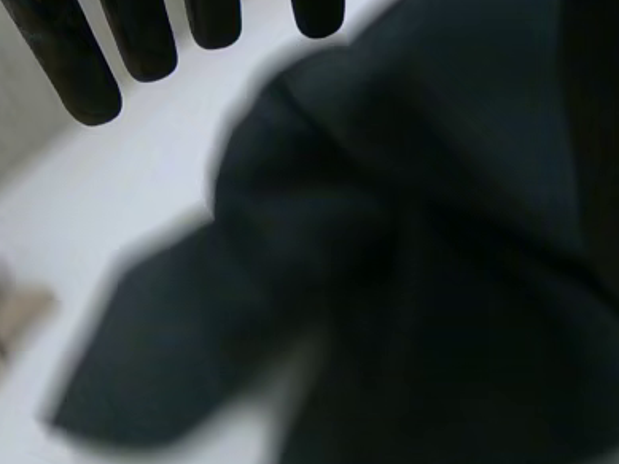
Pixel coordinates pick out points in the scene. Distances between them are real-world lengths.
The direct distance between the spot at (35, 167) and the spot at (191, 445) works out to 535mm.
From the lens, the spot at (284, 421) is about 258mm away.
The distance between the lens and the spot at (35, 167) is 709mm.
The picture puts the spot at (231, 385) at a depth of 282mm.
